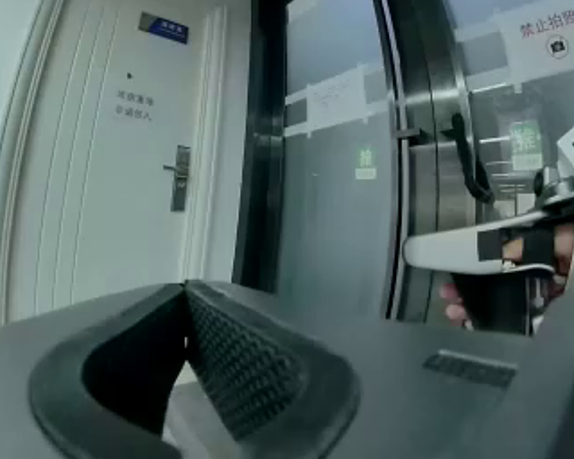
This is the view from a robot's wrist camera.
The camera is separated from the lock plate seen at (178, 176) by 1240 mm.
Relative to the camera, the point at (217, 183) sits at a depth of 1365 mm.
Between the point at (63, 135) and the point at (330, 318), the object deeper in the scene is the point at (63, 135).
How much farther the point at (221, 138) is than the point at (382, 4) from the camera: 424 mm.
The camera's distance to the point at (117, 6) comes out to 850 mm.
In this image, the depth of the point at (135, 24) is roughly 939 mm.
